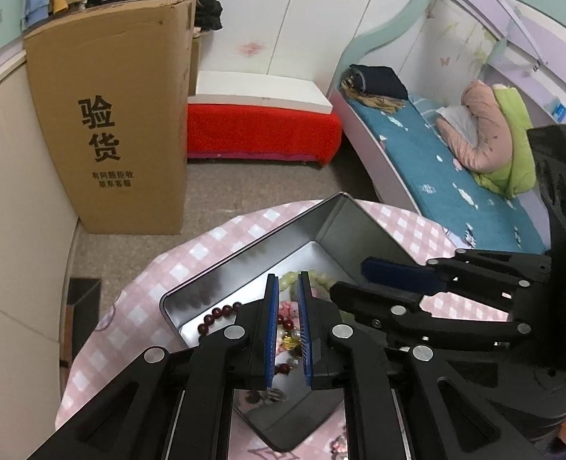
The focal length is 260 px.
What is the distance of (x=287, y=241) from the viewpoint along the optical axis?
7.02 inches

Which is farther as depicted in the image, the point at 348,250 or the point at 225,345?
the point at 348,250

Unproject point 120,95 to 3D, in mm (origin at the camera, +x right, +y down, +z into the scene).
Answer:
(-407, -330, 477)

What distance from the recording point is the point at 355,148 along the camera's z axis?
1.156 metres

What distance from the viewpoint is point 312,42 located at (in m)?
1.079

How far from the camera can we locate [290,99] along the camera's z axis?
1049mm

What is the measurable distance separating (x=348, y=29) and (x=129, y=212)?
4.503ft

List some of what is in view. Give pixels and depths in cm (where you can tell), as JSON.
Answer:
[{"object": "bed", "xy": [435, 169], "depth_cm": 98.2}, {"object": "open metal tin", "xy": [248, 261]}, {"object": "dark red bead bracelet", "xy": [219, 315]}]

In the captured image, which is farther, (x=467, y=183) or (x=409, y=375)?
(x=467, y=183)

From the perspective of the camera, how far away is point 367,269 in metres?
0.163

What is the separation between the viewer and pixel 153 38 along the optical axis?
1.268 feet

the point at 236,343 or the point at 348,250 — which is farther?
the point at 348,250

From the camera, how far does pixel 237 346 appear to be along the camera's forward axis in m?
0.074

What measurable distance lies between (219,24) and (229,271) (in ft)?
3.743

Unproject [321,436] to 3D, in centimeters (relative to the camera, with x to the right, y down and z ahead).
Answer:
(2.7, 14.8, 13.8)

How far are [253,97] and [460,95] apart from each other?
1.638 meters

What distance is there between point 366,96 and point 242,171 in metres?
0.745

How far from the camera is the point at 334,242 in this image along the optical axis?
215mm
